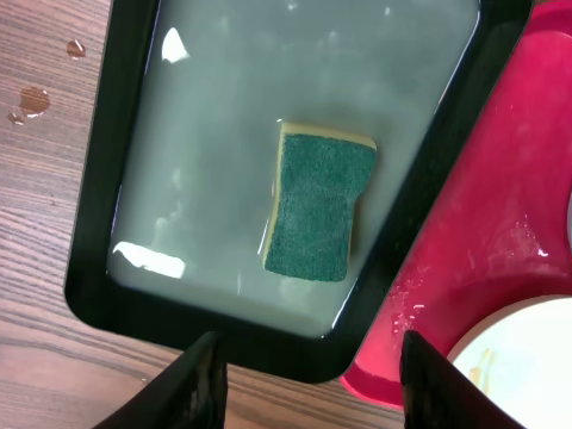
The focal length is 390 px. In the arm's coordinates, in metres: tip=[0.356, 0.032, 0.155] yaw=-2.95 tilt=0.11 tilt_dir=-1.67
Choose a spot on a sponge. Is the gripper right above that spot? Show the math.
Sponge: at (325, 165)
Where the gripper would land: (305, 191)
Gap right in the picture ~ 0.011 m
Gap up in the picture ~ 0.016 m
Picture right, in the arm's axes = (cos(yaw), sin(yaw)) = (cos(-2.95), sin(-2.95)) = (-0.982, -0.190)
Picture up, in the arm's axes = (-sin(yaw), cos(yaw)) = (0.190, -0.982)
Move = gap right * picture right + gap up * picture up = 0.011 * (-0.982, -0.190) + 0.016 * (0.190, -0.982) = (-0.008, -0.018) m
Target = tip + move = (0.356, 0.032) + (-0.008, -0.018) = (0.348, 0.014) m
Length of the move = sqrt((-0.008)**2 + (-0.018)**2) = 0.01970 m
Lined up (within 0.02 m)? 0.01970 < 0.02, so yes
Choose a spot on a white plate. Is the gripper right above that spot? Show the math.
White plate: at (560, 358)
Where the gripper would land: (305, 191)
Gap right in the picture ~ 0.203 m
Gap up in the picture ~ -0.143 m
Picture right, in the arm's axes = (cos(yaw), sin(yaw)) = (cos(-2.95), sin(-2.95)) = (-0.982, -0.190)
Picture up, in the arm's axes = (-sin(yaw), cos(yaw)) = (0.190, -0.982)
Move = gap right * picture right + gap up * picture up = 0.203 * (-0.982, -0.190) + (-0.143) * (0.190, -0.982) = (-0.227, 0.102) m
Target = tip + move = (0.356, 0.032) + (-0.227, 0.102) = (0.129, 0.134) m
Length of the move = sqrt((-0.227)**2 + 0.102**2) = 0.249 m
Lined up (within 0.02 m)? 0.249 >= 0.02, so no
